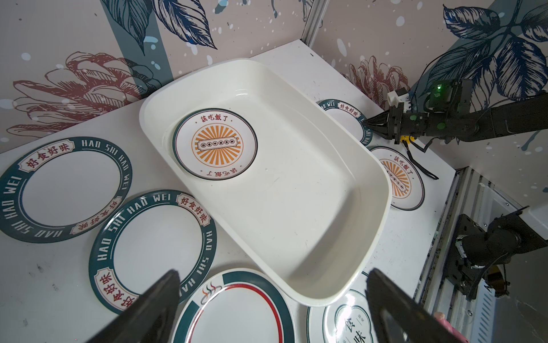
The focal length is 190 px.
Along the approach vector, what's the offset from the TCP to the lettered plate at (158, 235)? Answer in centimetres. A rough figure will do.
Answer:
18 centimetres along the approach axis.
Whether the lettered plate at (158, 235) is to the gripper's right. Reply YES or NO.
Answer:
NO
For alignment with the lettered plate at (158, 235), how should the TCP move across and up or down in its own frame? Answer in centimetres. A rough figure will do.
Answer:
The gripper should go 19 centimetres left and 16 centimetres down.
